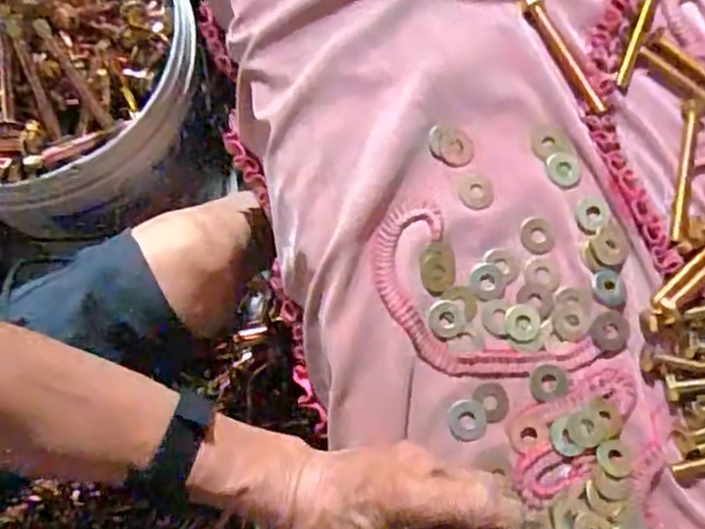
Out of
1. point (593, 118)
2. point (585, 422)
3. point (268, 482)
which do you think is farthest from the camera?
point (593, 118)

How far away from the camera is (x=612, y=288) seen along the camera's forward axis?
1.566 ft

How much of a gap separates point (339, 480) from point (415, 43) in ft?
1.017

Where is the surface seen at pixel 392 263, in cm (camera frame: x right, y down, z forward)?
(2.7, -0.1, 47.3)

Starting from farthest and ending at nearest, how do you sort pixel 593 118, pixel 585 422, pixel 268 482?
pixel 593 118
pixel 585 422
pixel 268 482

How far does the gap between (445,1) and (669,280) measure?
261 mm

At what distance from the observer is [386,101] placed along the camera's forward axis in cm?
49.8

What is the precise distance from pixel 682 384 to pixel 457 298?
15.6 centimetres

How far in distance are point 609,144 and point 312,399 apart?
284 millimetres

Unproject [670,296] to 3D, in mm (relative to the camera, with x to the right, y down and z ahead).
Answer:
(213, 21, 468)

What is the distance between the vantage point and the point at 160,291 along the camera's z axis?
0.524m

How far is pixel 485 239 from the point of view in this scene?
1.597 feet

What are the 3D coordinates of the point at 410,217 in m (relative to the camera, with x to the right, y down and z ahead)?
(0.040, -0.032, 0.480)

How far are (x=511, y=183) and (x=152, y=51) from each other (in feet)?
1.169

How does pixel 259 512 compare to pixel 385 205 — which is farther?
pixel 385 205

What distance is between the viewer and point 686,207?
19.21 inches

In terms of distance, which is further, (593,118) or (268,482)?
(593,118)

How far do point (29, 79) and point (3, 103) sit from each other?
3.1cm

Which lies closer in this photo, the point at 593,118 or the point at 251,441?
the point at 251,441

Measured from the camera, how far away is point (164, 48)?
2.119 ft

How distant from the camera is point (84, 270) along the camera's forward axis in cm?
53.1

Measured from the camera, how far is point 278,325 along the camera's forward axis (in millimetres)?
888

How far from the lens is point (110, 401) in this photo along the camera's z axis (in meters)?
0.380
